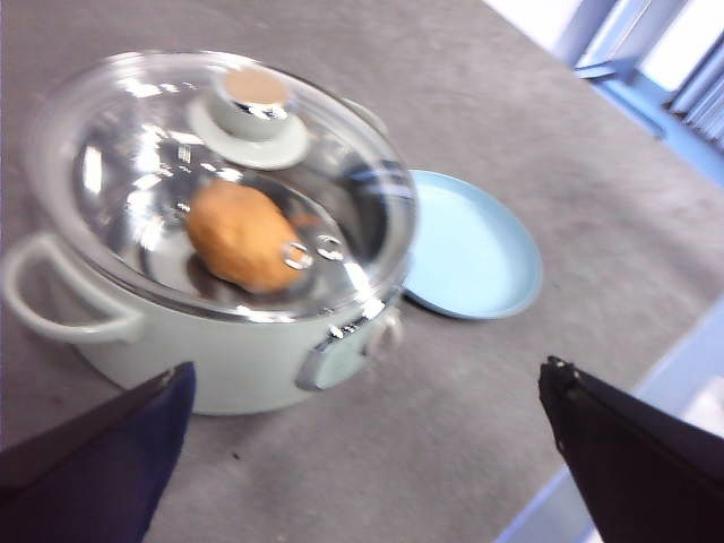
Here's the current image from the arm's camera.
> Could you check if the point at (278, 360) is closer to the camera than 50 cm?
yep
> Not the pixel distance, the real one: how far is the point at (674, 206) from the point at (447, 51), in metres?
0.436 m
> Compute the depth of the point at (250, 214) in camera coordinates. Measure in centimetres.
35.7 cm
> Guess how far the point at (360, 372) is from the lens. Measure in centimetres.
42.8 cm
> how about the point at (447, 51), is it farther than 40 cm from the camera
yep
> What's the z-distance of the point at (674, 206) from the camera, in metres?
0.773 m
